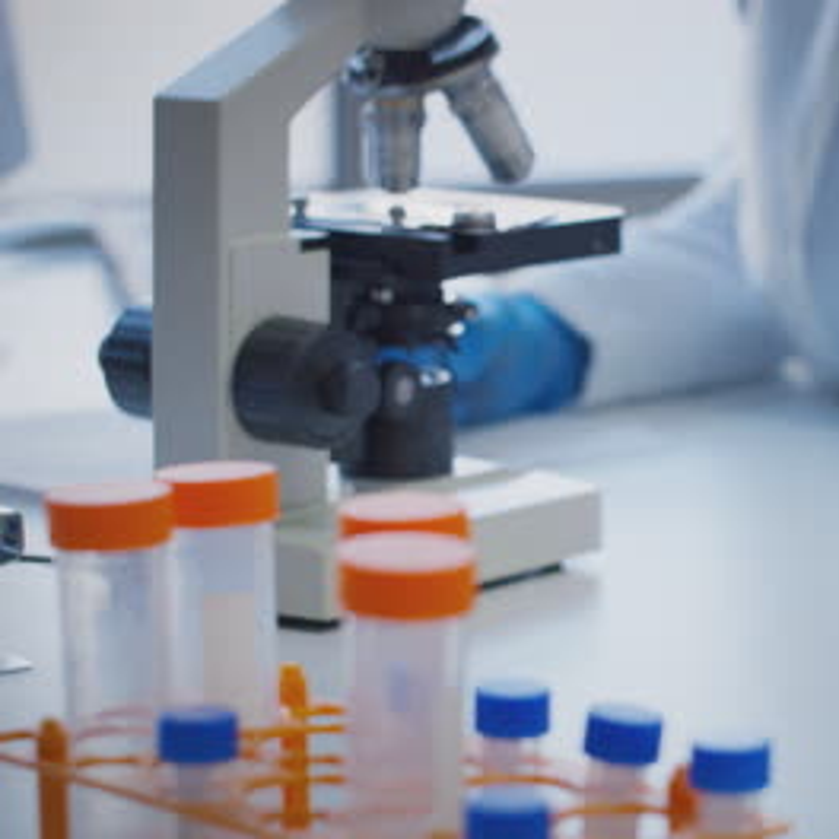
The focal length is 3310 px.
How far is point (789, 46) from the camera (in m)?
1.547
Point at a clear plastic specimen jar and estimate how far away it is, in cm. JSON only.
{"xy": [224, 586], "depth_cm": 95.5}
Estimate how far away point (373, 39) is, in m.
1.221
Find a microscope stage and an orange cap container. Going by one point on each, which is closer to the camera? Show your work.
Microscope stage: at (456, 230), depth ~ 122.9 cm
Orange cap container: at (408, 576), depth ~ 85.4 cm
Compare the depths: 85.4 < 122.9
Closer: orange cap container
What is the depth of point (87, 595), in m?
0.943
